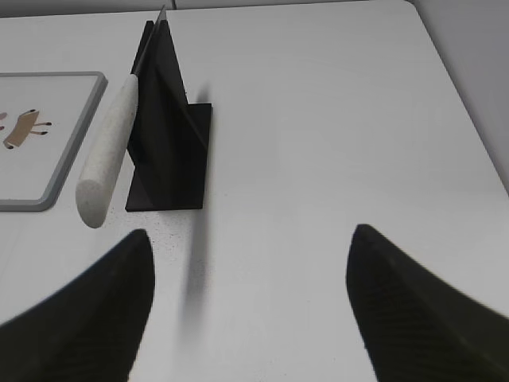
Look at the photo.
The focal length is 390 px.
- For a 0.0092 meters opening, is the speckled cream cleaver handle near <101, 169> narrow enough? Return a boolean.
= False
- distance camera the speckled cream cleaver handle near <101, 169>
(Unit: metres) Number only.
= 0.244
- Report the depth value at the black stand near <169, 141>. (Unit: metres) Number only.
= 0.386
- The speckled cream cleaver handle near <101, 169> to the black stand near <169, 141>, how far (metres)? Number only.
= 0.146
